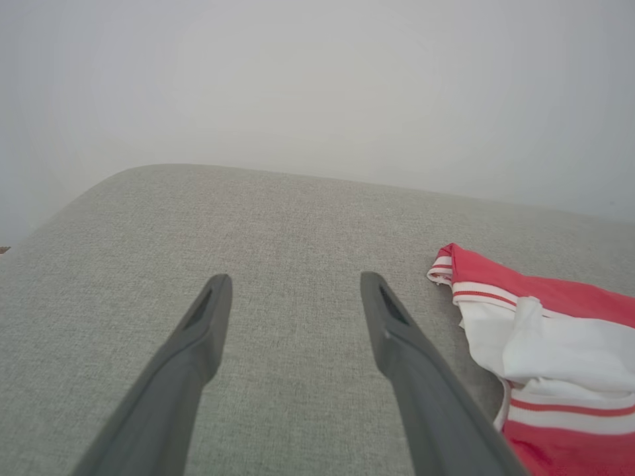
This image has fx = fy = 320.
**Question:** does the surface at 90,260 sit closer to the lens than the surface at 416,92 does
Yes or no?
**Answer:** Yes

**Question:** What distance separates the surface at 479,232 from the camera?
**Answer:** Approximately 34.7 centimeters

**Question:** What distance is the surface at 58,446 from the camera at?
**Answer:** Approximately 14.9 centimeters

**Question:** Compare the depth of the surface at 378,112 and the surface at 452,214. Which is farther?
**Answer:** The surface at 378,112

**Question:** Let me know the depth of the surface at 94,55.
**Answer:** Approximately 55.2 centimeters

